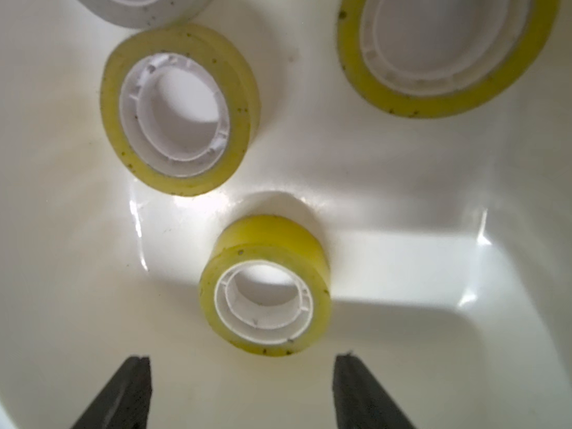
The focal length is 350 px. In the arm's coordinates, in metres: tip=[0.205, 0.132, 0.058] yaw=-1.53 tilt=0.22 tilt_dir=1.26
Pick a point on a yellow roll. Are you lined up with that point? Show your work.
Yellow roll: pixel (266, 246)
Where the gripper would land: (264, 265)
Offset right in the picture ≈ 0.003 m
Offset up in the picture ≈ 0.018 m
Picture right, in the arm's axes = (cos(yaw), sin(yaw)) = (cos(-1.53), sin(-1.53)) = (0.041, -0.999)
Picture up, in the arm's axes = (-sin(yaw), cos(yaw)) = (0.999, 0.041)
Move = offset right × picture right + offset up × picture up = 0.003 × (0.041, -0.999) + 0.018 × (0.999, 0.041) = (0.018, -0.002) m
New position = tip + move = (0.205, 0.132) + (0.018, -0.002) = (0.223, 0.130) m
Length of the move = √(0.018² + (-0.002)²) = 0.018 m
Lined up (within 0.02 m)? 0.018 < 0.02, so yes
